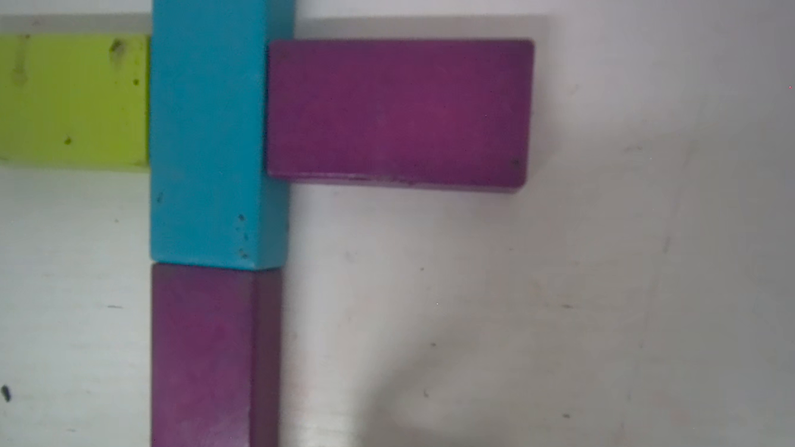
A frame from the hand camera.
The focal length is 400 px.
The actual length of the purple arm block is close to 2.3 in.
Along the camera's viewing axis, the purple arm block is 3.4 in out.
